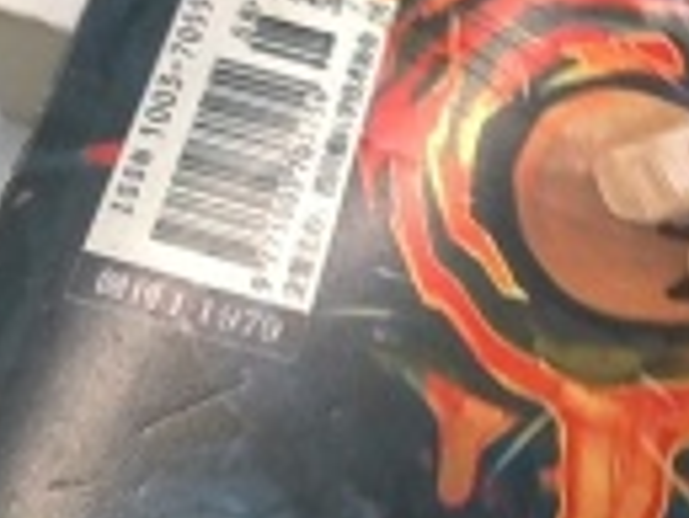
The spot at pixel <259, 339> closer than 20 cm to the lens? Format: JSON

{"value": true}

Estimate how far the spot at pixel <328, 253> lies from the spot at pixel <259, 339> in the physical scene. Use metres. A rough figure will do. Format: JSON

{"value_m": 0.01}

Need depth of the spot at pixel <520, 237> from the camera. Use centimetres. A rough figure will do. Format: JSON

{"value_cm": 9}

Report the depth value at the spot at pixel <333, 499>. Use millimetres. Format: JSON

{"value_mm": 81}

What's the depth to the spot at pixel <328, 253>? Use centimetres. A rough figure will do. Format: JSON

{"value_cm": 9}

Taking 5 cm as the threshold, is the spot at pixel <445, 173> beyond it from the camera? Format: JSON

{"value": true}

